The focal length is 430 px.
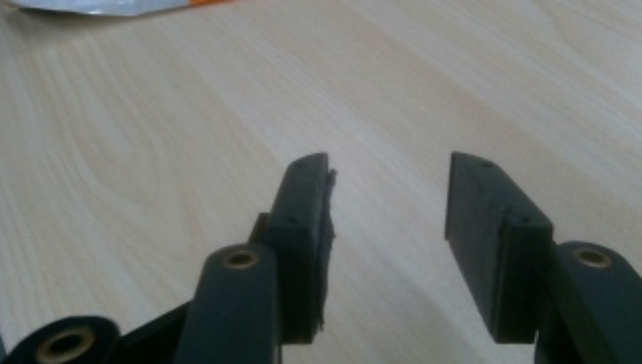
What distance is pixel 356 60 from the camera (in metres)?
0.20

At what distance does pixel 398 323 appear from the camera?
13.5 centimetres

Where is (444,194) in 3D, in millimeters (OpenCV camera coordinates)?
(45, 4, 155)

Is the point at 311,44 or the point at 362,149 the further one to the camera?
the point at 311,44

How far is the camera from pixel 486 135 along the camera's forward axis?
165mm

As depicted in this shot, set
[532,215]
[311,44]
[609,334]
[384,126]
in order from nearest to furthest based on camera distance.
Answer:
[609,334], [532,215], [384,126], [311,44]

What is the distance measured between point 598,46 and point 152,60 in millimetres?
208

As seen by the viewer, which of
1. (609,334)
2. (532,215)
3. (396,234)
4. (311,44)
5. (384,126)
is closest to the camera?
(609,334)

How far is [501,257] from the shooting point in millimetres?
73

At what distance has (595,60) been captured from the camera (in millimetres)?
177

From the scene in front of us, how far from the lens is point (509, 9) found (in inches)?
7.86

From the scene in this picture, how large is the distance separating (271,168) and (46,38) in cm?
15.5

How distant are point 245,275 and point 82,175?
0.15 metres

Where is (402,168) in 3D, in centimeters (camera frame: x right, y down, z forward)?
(3.1, -0.5, 16.3)

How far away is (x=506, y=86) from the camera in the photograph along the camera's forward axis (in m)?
0.18

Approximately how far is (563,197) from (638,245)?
0.088 ft

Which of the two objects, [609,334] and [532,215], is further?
[532,215]

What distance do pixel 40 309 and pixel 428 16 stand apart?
0.20 m

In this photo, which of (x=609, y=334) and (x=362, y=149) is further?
(x=362, y=149)

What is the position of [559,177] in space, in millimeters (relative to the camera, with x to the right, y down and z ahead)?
(87, -1, 152)

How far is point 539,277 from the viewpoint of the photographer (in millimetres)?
72

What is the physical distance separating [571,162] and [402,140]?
63 mm

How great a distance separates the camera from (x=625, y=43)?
180 millimetres
